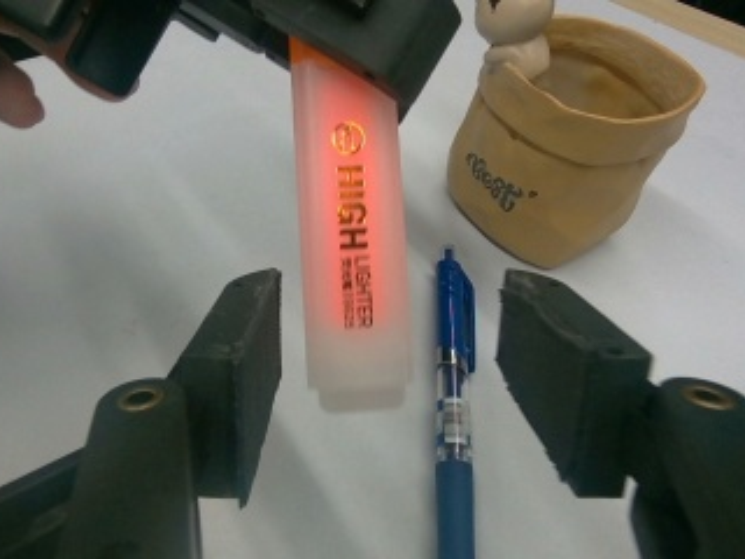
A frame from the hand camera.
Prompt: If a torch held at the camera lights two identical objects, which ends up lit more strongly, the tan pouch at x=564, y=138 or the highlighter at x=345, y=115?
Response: The highlighter.

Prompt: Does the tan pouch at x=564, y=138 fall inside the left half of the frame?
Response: No.

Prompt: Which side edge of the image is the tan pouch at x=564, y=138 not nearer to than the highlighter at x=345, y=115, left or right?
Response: Left.

